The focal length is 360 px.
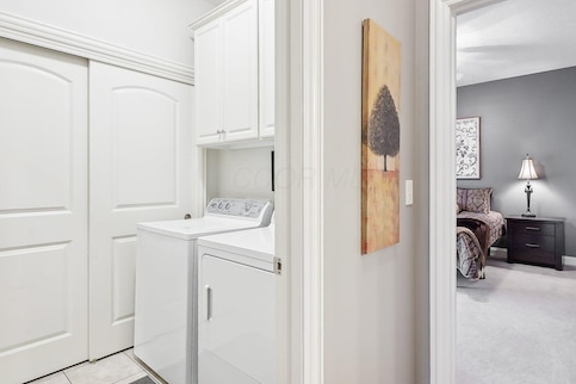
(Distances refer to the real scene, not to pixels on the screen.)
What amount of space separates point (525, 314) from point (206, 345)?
9.13ft

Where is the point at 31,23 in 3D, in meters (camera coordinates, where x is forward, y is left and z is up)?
(2.22, 1.53, 1.01)

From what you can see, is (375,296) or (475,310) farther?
(475,310)

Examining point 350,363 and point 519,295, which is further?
point 519,295

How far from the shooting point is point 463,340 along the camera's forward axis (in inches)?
105

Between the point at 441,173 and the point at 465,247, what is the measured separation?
2.29 m

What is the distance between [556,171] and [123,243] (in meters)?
5.30

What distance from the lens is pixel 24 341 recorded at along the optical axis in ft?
7.56

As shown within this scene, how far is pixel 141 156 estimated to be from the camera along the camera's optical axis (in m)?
2.73

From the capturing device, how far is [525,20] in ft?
10.8

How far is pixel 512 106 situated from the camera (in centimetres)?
507

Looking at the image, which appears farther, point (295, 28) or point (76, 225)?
point (76, 225)

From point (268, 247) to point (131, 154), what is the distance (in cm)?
153

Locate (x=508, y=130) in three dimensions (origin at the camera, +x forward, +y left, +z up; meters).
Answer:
(5.15, -3.27, 0.91)

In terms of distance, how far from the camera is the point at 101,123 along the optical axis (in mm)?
2528

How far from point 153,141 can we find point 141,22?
0.89 m

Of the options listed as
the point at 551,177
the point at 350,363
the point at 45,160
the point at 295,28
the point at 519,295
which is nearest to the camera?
the point at 295,28

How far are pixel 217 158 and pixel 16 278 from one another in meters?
1.58

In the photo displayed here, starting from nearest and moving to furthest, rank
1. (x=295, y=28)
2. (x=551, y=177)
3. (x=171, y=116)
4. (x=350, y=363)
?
(x=295, y=28), (x=350, y=363), (x=171, y=116), (x=551, y=177)

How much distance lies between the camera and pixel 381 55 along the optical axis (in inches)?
59.0

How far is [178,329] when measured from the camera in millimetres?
2071

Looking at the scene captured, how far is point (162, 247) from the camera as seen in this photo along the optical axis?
7.15 feet

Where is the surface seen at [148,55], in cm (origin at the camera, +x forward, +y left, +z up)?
(271, 103, 102)
